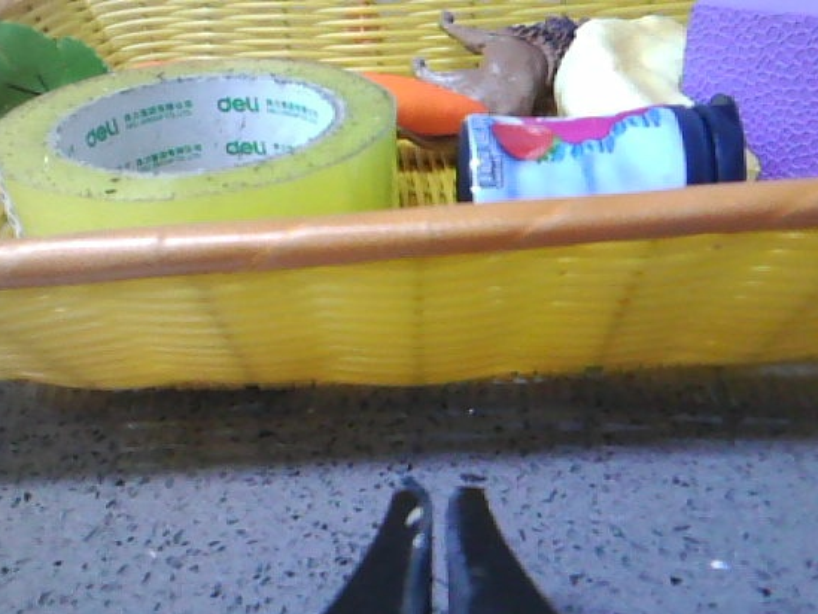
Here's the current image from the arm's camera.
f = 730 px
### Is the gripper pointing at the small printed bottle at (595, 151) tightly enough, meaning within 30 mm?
no

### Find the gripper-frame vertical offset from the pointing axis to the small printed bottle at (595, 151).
Shift 2 in up.

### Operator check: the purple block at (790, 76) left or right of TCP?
For the purple block at (790, 76), it's right.

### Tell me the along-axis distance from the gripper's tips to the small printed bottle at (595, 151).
It's 4 in.

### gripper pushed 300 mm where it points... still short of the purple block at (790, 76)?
no

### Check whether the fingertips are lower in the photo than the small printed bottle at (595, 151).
Yes.

